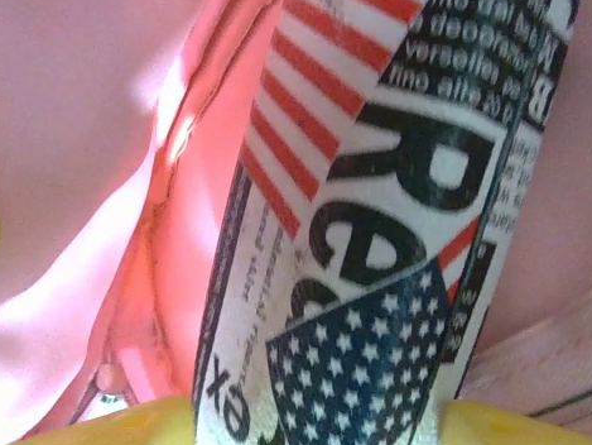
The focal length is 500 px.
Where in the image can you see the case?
(404, 177)

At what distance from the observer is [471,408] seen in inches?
3.20

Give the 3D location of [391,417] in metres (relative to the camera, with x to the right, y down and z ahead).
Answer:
(0.016, 0.032, 0.080)

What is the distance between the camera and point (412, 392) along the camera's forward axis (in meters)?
0.080

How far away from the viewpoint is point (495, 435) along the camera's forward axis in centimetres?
7.2

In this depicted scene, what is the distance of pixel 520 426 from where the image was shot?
75 mm

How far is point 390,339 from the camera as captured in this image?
7.7cm

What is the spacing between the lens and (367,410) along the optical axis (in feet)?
0.259

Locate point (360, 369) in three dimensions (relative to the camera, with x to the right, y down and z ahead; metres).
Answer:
(0.010, 0.023, 0.078)

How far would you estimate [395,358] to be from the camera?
0.077 m

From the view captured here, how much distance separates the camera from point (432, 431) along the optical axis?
0.280 ft
